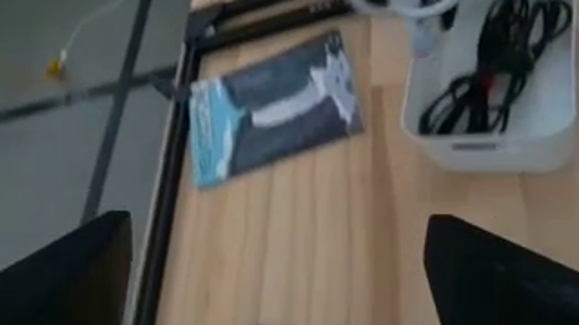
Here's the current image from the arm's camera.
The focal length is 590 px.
Input: Please tell me the depth of the spot at column 126, row 135 as seen from the camera. In m, please.
Output: ~2.15 m
Input: What's farther from the viewpoint: the spot at column 86, row 102 or the spot at column 385, row 29?
Output: the spot at column 86, row 102
Input: the depth at the spot at column 44, row 0, in m?
Output: ~2.93 m
Input: Does the spot at column 447, row 88 fall at a range of less than 1.1 m from the camera? Answer yes or no.
Output: yes
Input: How far does the spot at column 17, row 78 lie from the point of view of this shot, in m?
Output: ~2.69 m
Input: How far off is the spot at column 369, row 220 from whoever took this picture, in m?
Output: ~0.60 m
